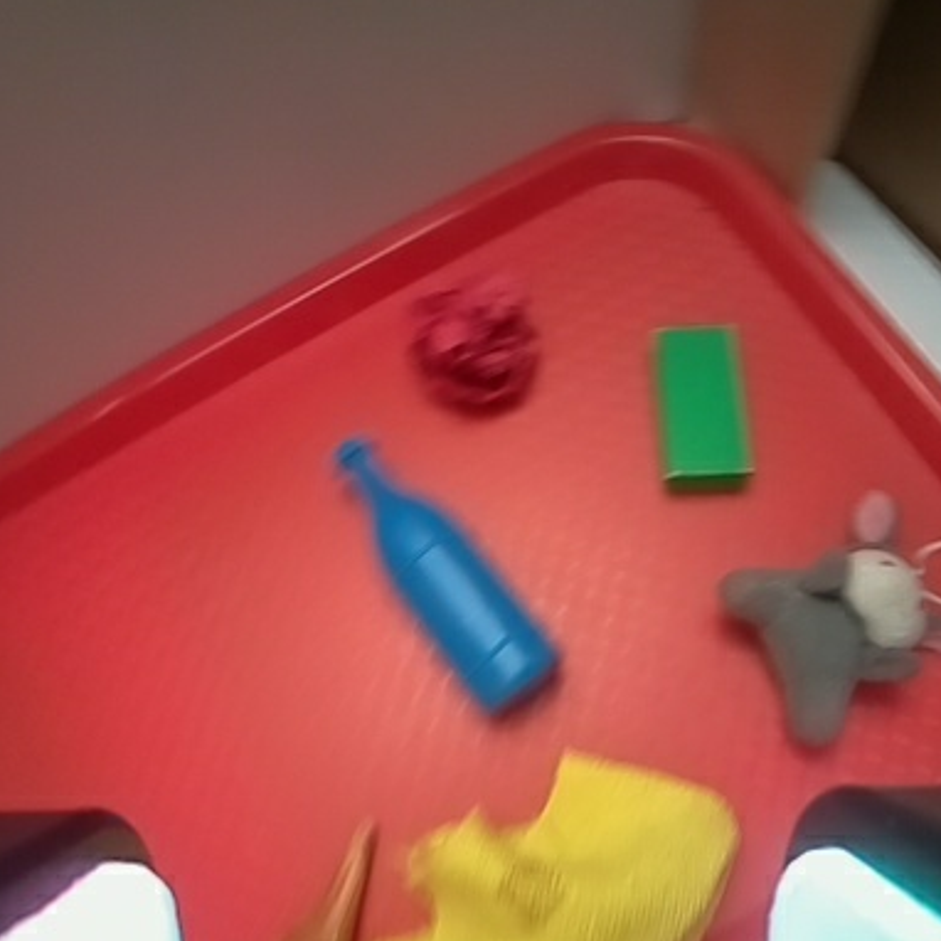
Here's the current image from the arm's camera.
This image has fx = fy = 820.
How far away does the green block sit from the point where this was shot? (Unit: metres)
0.290 metres

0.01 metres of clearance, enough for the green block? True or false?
false

